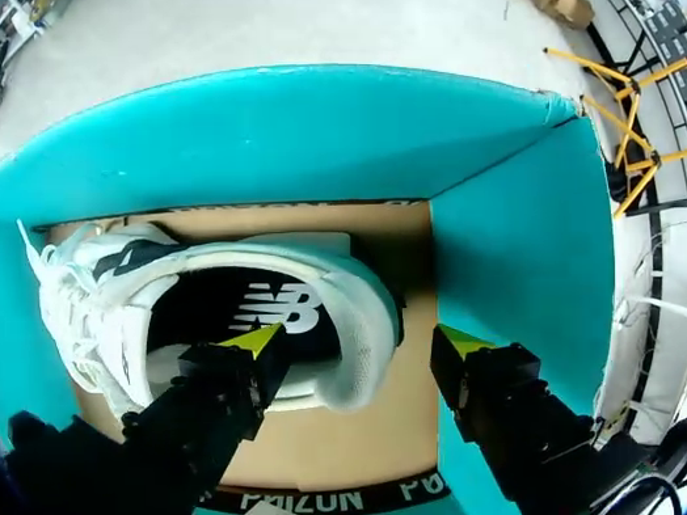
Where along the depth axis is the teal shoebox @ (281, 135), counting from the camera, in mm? 75 millimetres
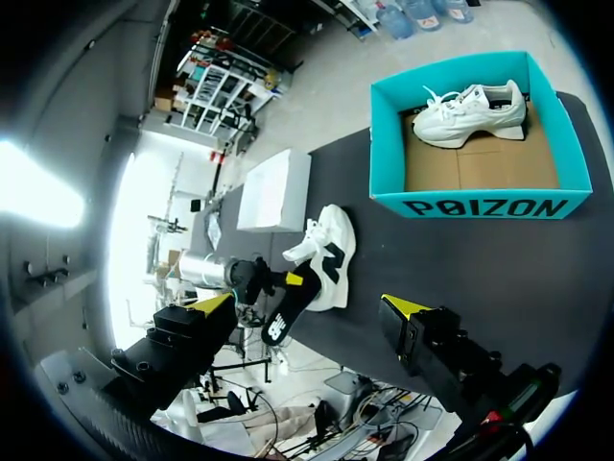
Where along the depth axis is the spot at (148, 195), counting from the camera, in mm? 3518 millimetres
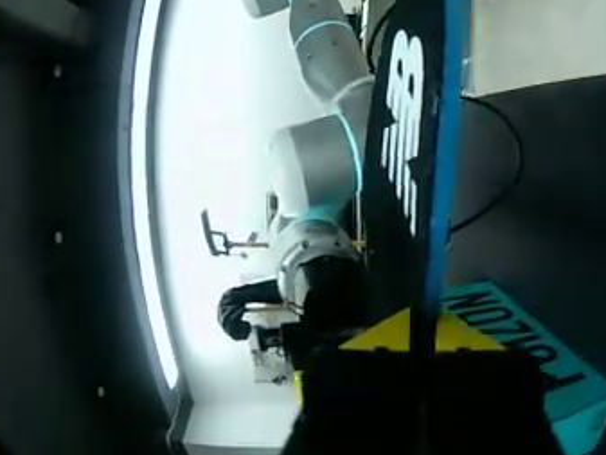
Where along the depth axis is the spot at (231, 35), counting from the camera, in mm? 2865 millimetres
